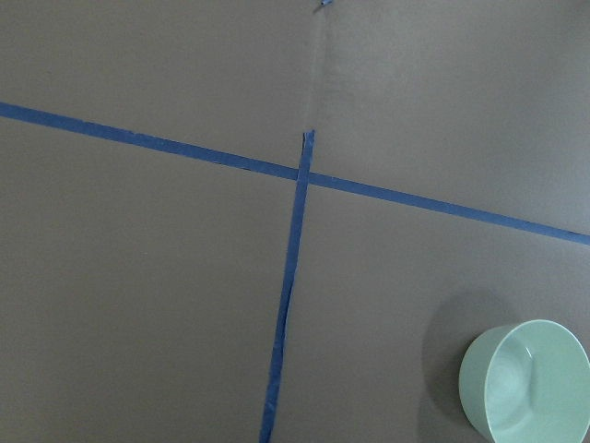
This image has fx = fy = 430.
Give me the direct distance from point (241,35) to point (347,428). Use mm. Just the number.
322
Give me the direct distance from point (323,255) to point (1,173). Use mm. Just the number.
232
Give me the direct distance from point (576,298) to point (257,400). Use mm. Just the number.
334
